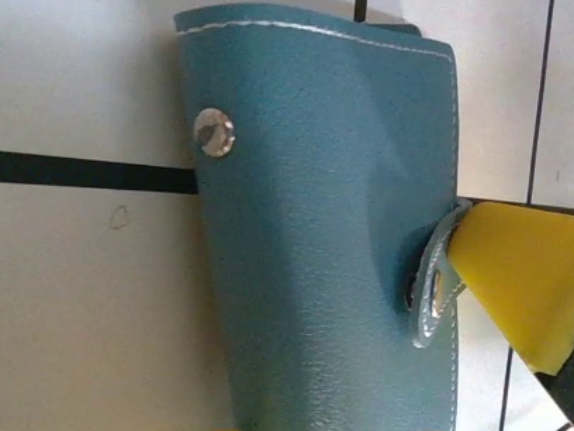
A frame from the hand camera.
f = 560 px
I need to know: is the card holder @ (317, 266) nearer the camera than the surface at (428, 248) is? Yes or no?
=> Yes.
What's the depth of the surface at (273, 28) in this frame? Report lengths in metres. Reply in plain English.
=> Along the camera's viewing axis, the surface at (273, 28) is 0.078 metres out.
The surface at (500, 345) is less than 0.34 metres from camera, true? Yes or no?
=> Yes.
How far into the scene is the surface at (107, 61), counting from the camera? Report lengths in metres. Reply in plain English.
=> From the lens, the surface at (107, 61) is about 0.081 metres away.
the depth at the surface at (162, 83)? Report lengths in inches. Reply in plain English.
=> The distance from the camera to the surface at (162, 83) is 3.5 inches.
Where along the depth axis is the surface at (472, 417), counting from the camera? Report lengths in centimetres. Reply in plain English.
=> The surface at (472, 417) has a depth from the camera of 17.6 centimetres.
